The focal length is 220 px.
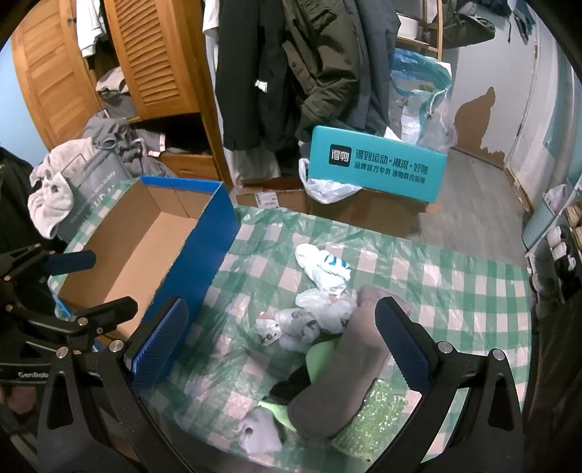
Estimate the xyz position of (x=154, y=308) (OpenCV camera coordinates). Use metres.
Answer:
(-0.149, 0.085, 0.221)

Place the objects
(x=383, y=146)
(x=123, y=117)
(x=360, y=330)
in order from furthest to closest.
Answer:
(x=123, y=117)
(x=383, y=146)
(x=360, y=330)

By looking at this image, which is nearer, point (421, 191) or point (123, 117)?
point (421, 191)

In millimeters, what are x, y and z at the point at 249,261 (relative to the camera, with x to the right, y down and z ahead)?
(-52, 41, 358)

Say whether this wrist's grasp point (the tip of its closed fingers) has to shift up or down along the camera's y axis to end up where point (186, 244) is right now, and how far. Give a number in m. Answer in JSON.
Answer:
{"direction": "up", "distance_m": 0.025}

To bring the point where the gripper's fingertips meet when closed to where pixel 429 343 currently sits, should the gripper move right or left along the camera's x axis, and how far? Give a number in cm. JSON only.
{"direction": "right", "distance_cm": 5.4}

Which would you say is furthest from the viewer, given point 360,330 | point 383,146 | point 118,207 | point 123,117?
point 123,117

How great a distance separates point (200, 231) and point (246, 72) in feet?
1.54

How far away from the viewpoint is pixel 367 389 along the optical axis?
213mm

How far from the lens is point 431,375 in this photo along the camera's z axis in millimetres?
52

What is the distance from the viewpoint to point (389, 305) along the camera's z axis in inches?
3.58

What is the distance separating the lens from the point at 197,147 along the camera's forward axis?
1104mm

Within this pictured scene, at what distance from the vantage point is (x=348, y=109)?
471mm

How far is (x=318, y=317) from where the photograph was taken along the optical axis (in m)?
0.27

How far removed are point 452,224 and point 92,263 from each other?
117.6 cm

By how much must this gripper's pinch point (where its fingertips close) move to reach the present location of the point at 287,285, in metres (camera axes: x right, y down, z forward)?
(0.008, 0.041, 0.211)

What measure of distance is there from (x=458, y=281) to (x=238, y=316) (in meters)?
0.38

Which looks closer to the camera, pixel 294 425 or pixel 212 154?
pixel 294 425

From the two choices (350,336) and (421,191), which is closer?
(350,336)

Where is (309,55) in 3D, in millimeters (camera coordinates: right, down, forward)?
(75, -491, 463)

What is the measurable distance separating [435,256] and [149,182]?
569 millimetres

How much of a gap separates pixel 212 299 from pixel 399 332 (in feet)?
1.01

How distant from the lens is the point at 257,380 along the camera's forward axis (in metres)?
0.26

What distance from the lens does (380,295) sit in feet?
0.83

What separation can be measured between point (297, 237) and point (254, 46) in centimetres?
50.7

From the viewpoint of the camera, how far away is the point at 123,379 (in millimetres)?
46

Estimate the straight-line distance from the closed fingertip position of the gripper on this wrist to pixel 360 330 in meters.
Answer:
0.16
